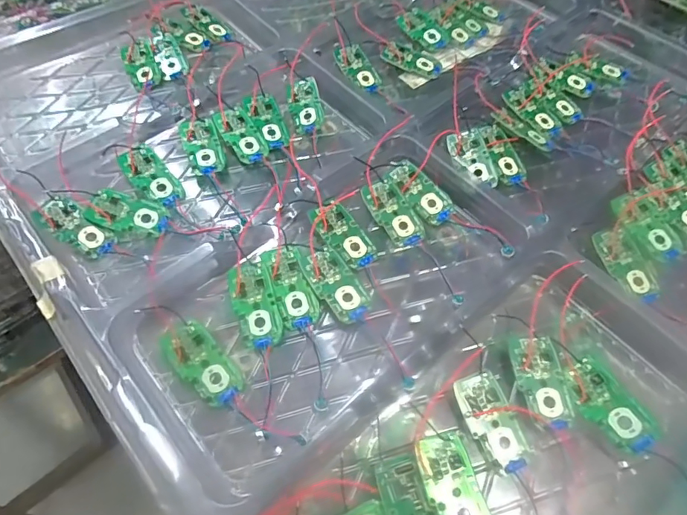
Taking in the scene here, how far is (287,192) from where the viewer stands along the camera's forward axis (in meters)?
0.243

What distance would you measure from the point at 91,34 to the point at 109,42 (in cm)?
1.3

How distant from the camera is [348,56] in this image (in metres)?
0.300

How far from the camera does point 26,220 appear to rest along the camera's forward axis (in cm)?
22.2

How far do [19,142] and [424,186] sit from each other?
0.204 meters

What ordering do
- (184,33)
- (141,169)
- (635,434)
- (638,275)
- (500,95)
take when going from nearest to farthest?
(635,434), (638,275), (141,169), (500,95), (184,33)

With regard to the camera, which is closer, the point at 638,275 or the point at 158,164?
the point at 638,275

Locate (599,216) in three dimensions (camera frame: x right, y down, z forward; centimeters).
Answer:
(12.6, -2.0, 23.4)

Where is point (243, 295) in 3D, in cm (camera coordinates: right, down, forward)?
(-4.4, 1.7, 21.1)

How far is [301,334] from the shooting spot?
0.208 metres

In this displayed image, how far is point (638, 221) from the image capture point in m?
0.234

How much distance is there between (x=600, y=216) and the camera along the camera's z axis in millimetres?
234

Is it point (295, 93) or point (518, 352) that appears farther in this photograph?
point (295, 93)

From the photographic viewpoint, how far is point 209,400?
0.195 metres

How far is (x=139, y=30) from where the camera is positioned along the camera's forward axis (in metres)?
0.303

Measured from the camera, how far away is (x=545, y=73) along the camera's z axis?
290mm

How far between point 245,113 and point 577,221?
7.30 inches

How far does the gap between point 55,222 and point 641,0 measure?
0.401 metres

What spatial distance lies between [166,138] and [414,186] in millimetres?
134

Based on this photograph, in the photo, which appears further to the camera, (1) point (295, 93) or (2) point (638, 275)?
(1) point (295, 93)

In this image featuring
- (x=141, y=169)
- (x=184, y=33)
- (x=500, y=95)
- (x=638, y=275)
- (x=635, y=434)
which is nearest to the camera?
(x=635, y=434)

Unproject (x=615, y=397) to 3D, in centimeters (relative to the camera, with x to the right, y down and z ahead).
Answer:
(10.6, 5.5, 18.6)

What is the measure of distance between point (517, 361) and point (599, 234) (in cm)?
8.2
